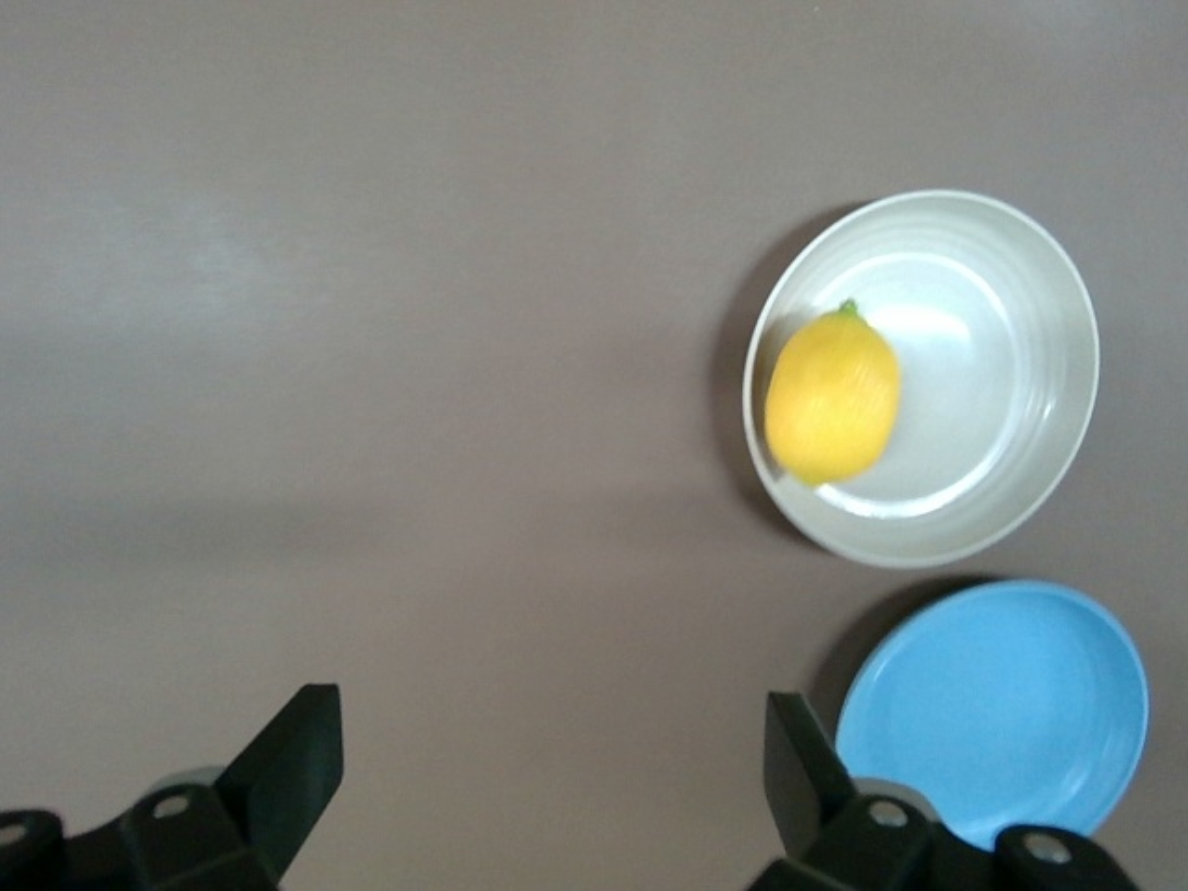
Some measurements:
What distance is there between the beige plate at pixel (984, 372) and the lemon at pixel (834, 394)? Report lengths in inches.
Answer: 4.9 in
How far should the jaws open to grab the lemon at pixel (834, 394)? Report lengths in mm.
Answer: 77 mm
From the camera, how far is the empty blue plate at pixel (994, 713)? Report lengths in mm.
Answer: 439 mm
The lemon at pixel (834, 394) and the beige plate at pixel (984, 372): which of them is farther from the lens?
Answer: the beige plate
